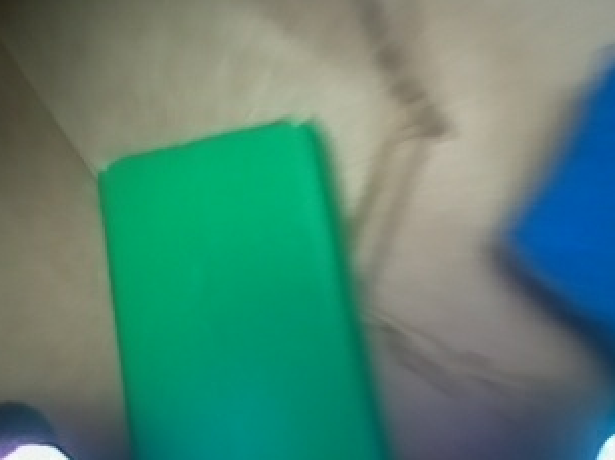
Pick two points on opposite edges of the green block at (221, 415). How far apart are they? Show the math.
Actual size ≈ 2.9 cm
Edge pixels: (129, 431), (373, 389)
Size in pixels = √((373 − 129)² + (431 − 389)²) = 248 px
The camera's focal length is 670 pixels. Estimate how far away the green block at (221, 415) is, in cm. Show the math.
Distance from the camera = focal length × actual size ÷ size in pixels = 670 × 2.9 ÷ 248 = 7.8 cm
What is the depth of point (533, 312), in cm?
9.3
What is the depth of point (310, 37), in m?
0.097
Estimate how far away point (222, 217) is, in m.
0.080
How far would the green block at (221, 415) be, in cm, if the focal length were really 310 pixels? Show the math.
Distance from the camera = focal length × actual size ÷ size in pixels = 310 × 2.9 ÷ 248 = 3.6 cm
